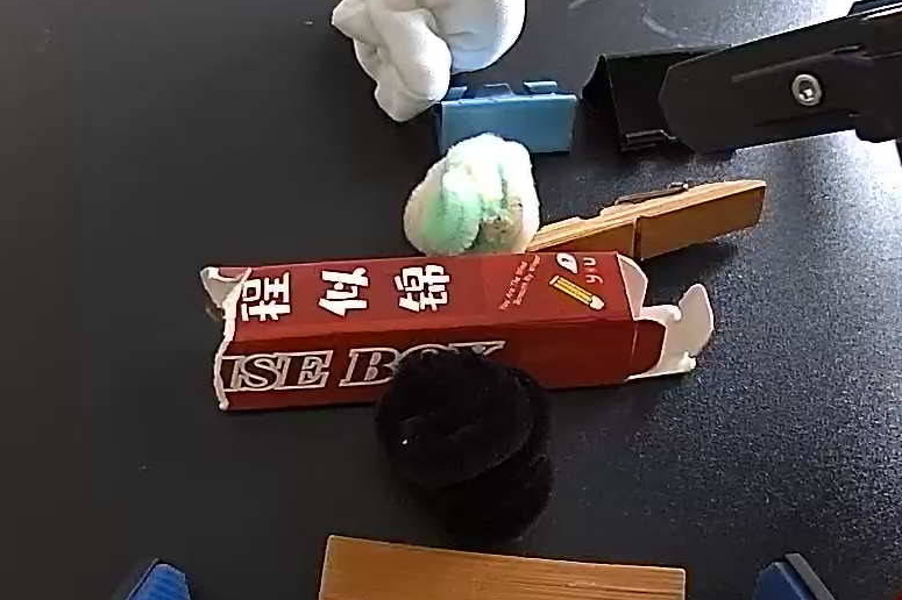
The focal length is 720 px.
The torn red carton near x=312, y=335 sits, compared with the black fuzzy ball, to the left in the photo.
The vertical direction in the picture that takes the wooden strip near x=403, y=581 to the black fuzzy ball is up.
